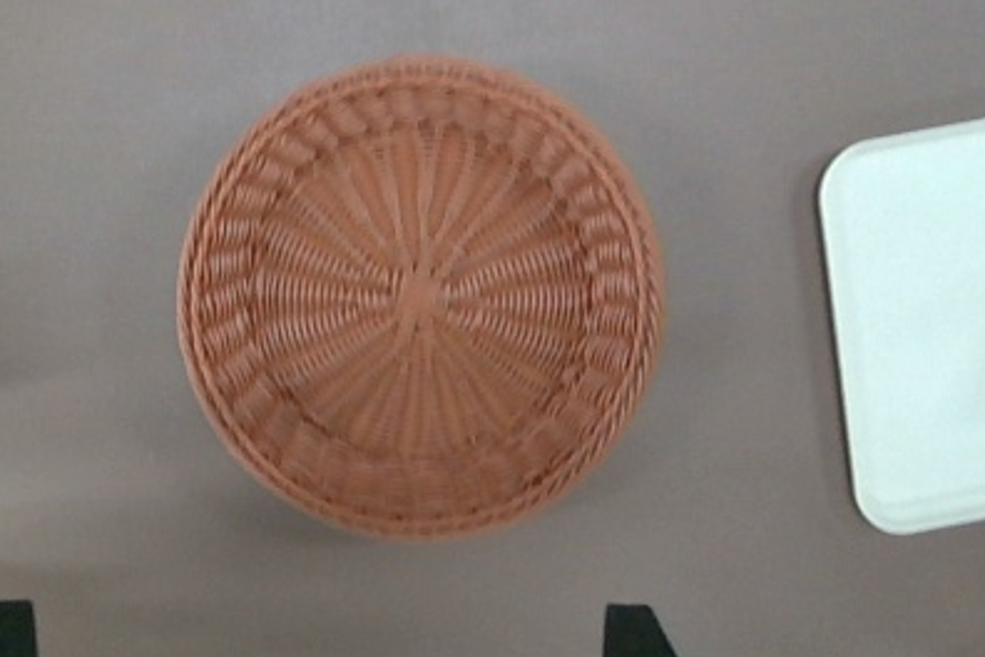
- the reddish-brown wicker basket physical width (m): 0.29
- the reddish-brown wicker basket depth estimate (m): 0.62
